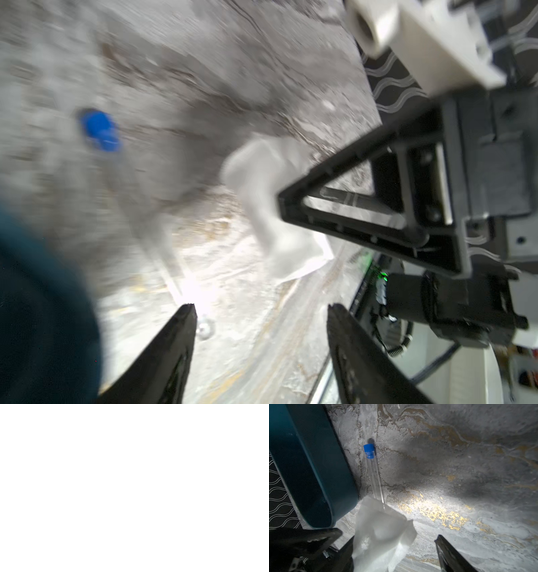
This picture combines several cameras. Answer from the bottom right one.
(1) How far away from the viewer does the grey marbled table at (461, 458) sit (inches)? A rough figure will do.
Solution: 4
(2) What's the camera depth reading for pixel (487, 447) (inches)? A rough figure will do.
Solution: 4
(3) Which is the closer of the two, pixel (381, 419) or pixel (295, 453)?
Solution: pixel (381, 419)
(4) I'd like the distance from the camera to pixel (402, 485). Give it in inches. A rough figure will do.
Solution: 6
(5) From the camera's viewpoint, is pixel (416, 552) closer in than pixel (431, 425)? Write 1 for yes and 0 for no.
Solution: 0
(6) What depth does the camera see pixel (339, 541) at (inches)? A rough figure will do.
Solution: 13
